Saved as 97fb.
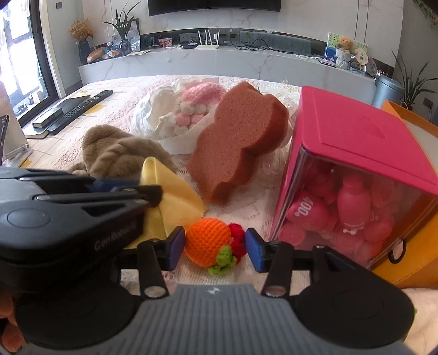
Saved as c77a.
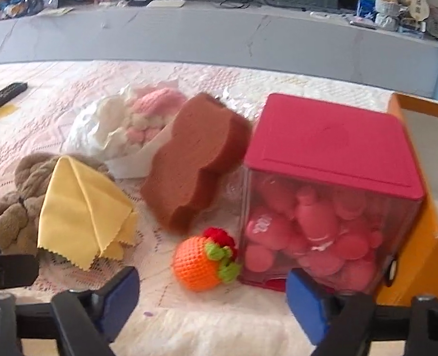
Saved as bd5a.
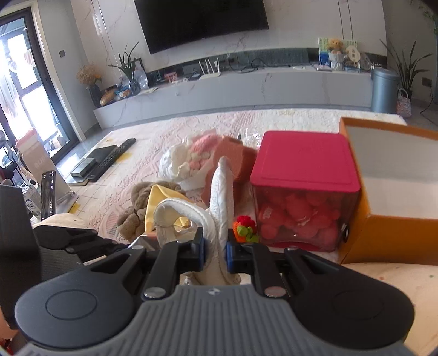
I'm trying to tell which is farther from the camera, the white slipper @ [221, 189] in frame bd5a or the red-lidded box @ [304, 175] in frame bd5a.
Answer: It would be the red-lidded box.
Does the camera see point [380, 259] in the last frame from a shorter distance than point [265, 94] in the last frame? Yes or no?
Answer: Yes
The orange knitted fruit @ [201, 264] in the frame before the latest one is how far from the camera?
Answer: Around 264mm.
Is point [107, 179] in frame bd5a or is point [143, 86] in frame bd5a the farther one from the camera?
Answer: Point [143, 86] in frame bd5a, by depth.
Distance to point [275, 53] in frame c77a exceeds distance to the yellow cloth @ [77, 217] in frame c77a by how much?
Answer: Looks like 1507mm.
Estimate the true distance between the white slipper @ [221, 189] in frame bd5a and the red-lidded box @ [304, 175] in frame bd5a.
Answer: Somewhere around 122mm.
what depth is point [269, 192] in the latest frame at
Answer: Looks like 224mm.
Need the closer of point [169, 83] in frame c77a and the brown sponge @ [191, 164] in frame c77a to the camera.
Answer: The brown sponge @ [191, 164] in frame c77a is closest.
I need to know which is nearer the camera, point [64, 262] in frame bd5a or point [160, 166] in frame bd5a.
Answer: Point [64, 262] in frame bd5a is closer.
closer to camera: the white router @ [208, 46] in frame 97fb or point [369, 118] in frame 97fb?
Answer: Point [369, 118] in frame 97fb, I think.
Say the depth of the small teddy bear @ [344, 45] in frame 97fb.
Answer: Roughly 1200mm.
